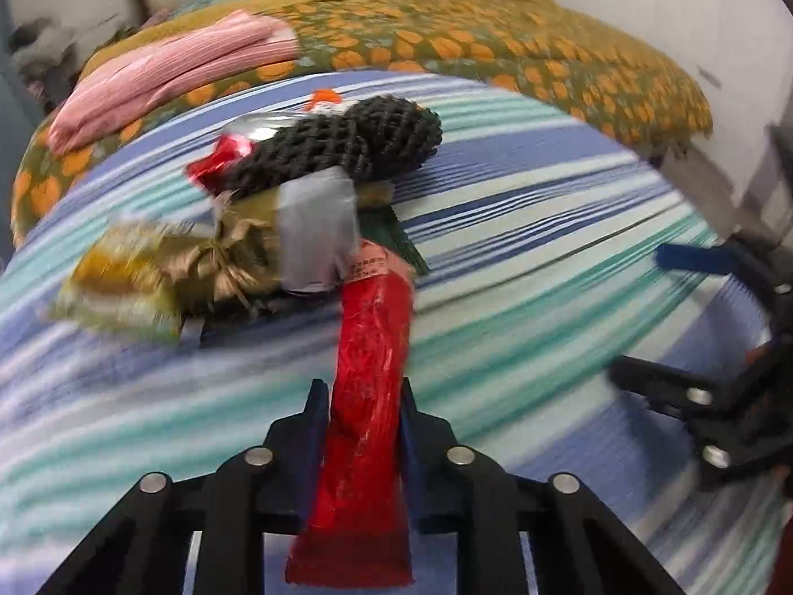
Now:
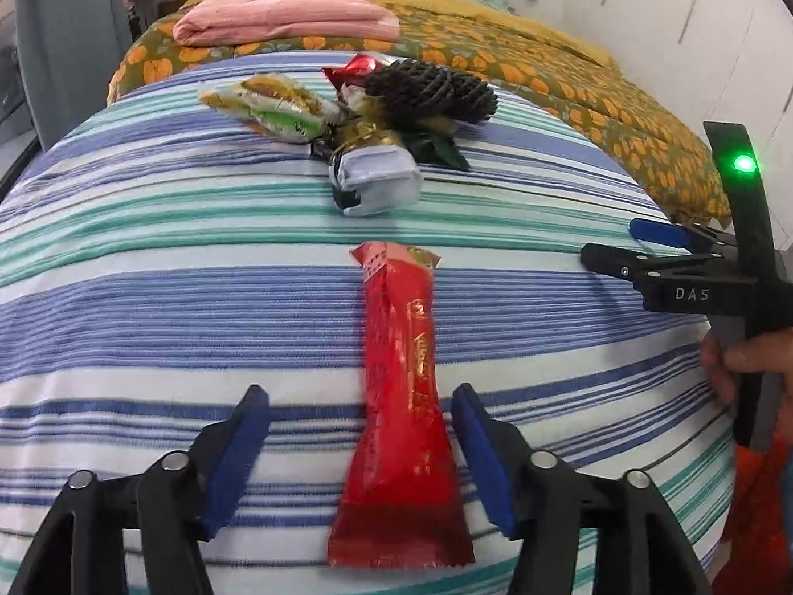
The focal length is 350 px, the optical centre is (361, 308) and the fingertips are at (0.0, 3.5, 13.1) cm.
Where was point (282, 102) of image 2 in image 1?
[120, 305]
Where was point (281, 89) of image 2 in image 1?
[119, 267]
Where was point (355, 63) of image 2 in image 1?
[220, 150]
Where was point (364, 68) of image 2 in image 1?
[232, 156]
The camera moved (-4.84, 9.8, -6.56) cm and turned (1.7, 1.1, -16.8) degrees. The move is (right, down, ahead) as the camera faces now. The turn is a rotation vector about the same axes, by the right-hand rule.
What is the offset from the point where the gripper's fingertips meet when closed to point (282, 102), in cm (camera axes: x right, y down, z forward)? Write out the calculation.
Same point in image 1: (120, 305)
Lens distortion: too large to triangulate
Estimated depth ≈ 18.5 cm
Right of the camera ≈ -4.9 cm
Down from the camera ≈ -12.7 cm
Offset = (right, down, depth) - fingertips = (-4.9, -12.7, 18.5) - (0.0, 3.5, 13.1) = (-4.9, -16.2, 5.4) cm
Would the fingertips close on that exact spot? no
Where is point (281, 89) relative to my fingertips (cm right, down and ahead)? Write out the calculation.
Same point in image 1: (119, 267)
Lens distortion: too large to triangulate
Estimated depth ≈ 19.1 cm
Right of the camera ≈ -5.2 cm
Down from the camera ≈ -14.3 cm
Offset = (right, down, depth) - fingertips = (-5.2, -14.3, 19.1) - (0.0, 3.5, 13.1) = (-5.2, -17.8, 6.0) cm
Would the fingertips close on that exact spot? no
